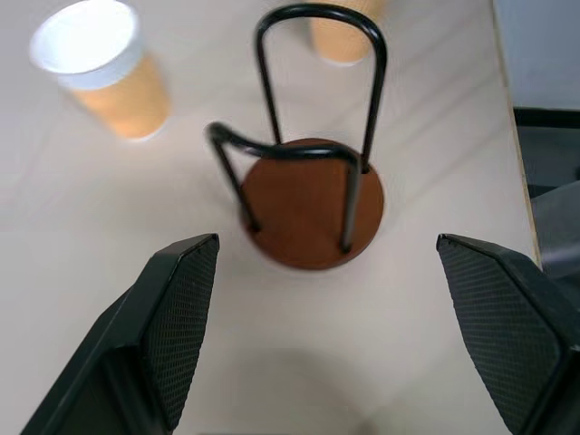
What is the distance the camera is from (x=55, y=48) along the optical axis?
262mm

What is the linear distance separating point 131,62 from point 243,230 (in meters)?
0.147

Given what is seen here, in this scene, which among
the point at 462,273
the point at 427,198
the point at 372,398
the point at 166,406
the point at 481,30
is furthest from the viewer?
the point at 481,30

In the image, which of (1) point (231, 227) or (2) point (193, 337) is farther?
(1) point (231, 227)

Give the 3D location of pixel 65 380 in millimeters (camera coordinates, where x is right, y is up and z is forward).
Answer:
(-35, -25, 55)

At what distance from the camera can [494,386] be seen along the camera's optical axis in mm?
76

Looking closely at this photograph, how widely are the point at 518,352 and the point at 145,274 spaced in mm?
75

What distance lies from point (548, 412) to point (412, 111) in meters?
0.273

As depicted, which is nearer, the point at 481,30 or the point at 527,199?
the point at 527,199

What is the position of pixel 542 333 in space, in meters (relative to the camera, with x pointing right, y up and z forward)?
(0.044, -0.020, 0.062)

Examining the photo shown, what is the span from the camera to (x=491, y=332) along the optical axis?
0.077 meters

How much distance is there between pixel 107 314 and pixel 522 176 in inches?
11.51

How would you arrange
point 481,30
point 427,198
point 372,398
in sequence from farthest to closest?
point 481,30, point 427,198, point 372,398

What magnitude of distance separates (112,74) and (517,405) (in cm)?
28.6

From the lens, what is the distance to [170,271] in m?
0.072

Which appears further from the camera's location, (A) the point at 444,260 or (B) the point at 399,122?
(B) the point at 399,122

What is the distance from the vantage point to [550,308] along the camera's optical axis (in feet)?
0.207

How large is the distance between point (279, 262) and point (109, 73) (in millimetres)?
179

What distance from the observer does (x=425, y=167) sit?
275mm

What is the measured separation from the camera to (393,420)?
20.2 cm

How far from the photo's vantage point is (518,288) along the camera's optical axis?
69 mm

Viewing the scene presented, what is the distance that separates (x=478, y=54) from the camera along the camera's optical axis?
318mm

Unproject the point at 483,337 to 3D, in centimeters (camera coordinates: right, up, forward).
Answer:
(4.4, -2.7, 8.1)
